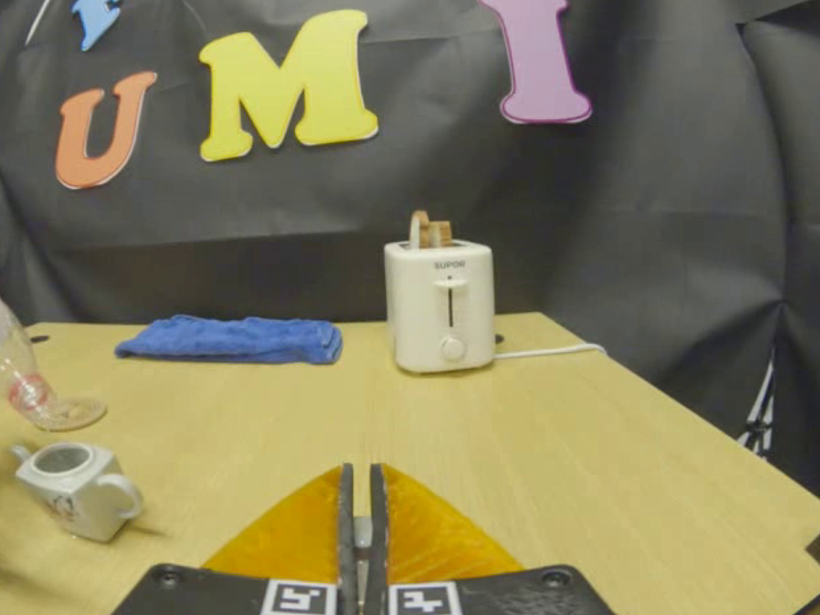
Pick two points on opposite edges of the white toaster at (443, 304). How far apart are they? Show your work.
Real span ~ 12.8 cm
Edges: (388, 308), (494, 302)
Span in pixels = sqrt((494 - 388)**2 + (308 - 302)**2) = 106 px
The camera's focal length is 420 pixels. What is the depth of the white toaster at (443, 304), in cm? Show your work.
Distance = focal length * real span / span in pixels = 420 * 12.8 / 106 = 50.7 cm
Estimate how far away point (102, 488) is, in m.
0.185
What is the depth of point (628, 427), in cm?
30.7
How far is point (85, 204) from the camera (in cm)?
78.9
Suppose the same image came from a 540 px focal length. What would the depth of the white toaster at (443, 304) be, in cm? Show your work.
Distance = focal length * real span / span in pixels = 540 * 12.8 / 106 = 65.2 cm
